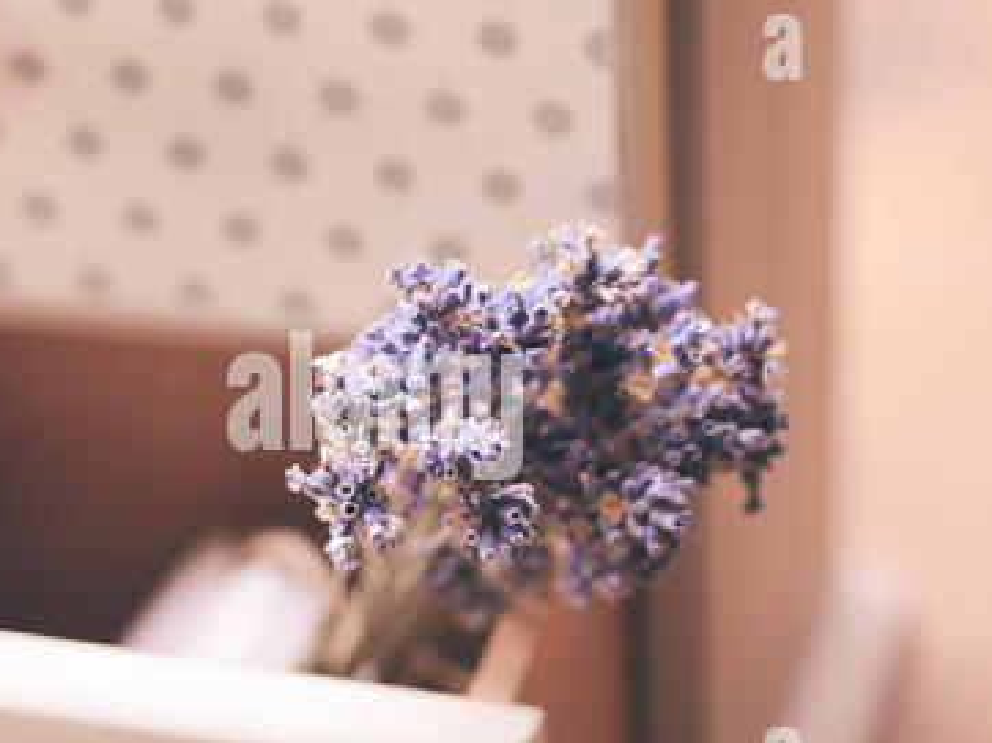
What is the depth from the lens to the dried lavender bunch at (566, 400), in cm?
43.2
